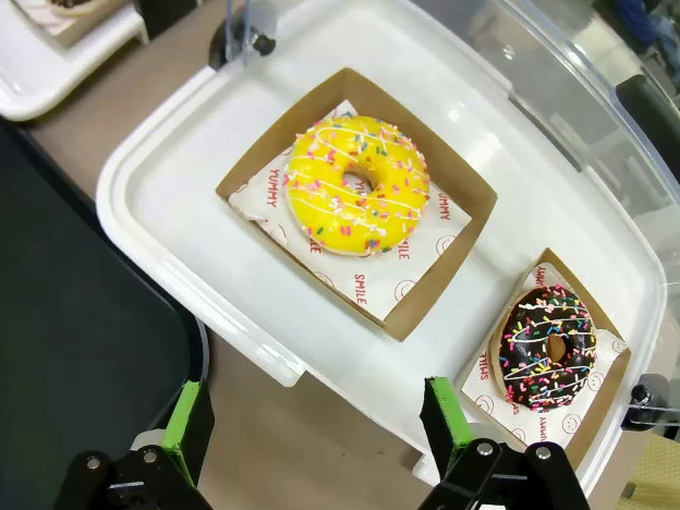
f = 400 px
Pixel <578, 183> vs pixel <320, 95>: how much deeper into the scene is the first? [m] 0.044 meters
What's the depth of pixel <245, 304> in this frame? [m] 0.244 meters
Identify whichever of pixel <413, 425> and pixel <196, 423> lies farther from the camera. pixel <413, 425>
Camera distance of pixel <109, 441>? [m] 0.223 meters
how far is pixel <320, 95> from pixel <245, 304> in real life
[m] 0.148 meters
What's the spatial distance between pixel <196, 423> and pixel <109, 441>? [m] 0.177 meters
